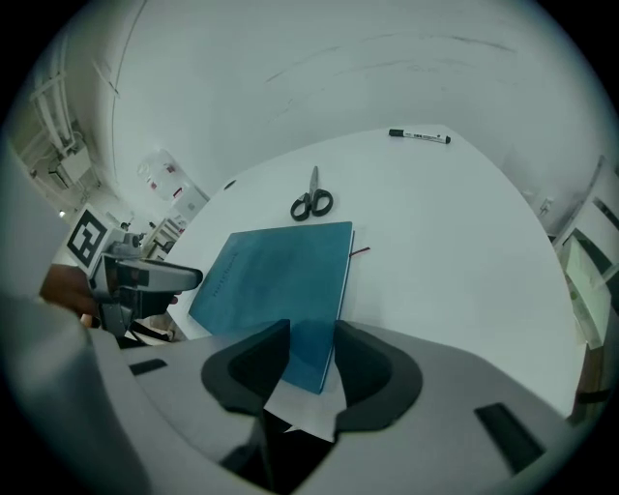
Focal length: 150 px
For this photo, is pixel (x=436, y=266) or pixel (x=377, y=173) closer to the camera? pixel (x=436, y=266)
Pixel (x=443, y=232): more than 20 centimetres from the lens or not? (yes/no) no
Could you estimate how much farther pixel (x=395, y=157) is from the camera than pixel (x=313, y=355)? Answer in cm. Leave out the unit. 11.5
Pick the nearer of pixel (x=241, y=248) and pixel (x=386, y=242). pixel (x=386, y=242)
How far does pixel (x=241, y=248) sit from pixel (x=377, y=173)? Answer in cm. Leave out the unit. 23.6
